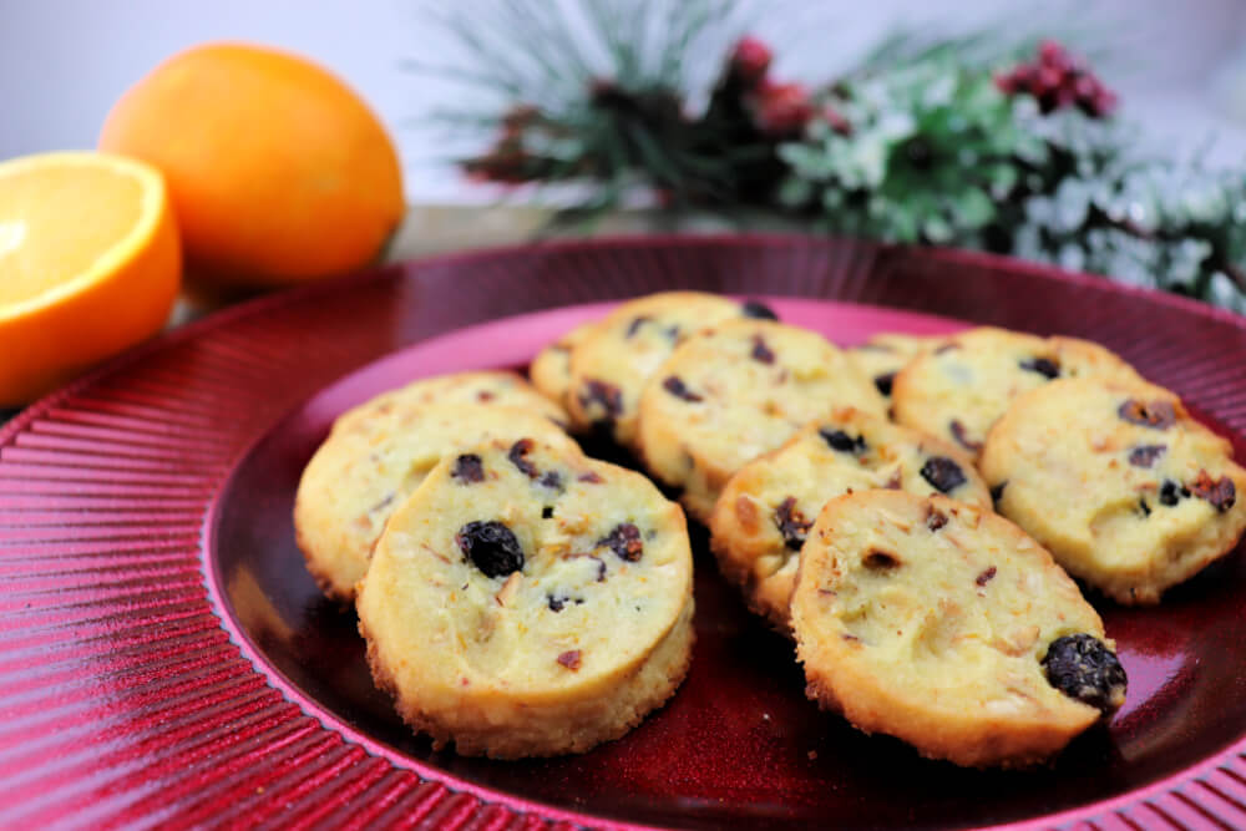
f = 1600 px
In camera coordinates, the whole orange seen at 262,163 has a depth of 376 mm.
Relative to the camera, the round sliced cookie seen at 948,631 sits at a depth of 257 mm.
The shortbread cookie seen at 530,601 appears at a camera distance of 261 mm.
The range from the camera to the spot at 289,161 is 379 mm.
